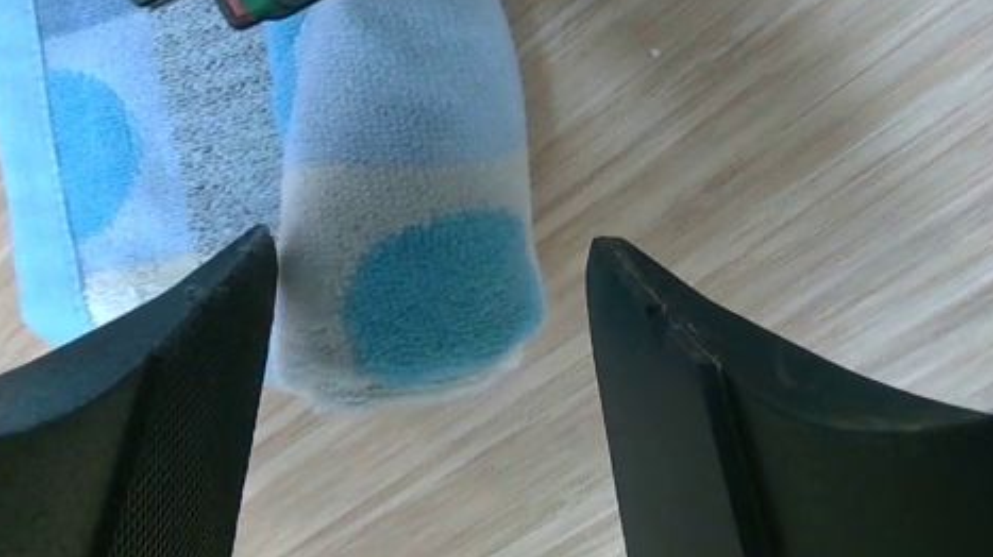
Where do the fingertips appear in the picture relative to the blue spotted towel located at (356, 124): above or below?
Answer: In the picture, the fingertips are below the blue spotted towel located at (356, 124).
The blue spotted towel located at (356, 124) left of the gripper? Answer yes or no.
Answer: yes
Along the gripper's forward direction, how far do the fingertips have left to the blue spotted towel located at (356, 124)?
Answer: Something like 21 mm.
